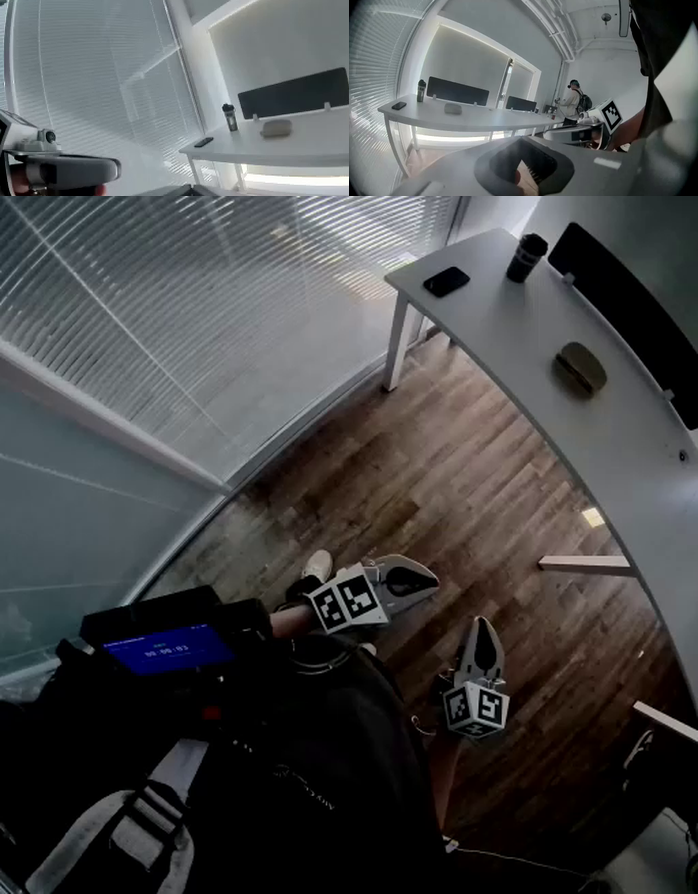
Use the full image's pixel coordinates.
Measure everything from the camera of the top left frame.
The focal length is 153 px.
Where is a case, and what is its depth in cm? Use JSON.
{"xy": [278, 127], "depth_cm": 77.8}
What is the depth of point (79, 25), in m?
0.790
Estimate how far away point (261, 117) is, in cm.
119.0
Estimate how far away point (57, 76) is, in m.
0.681
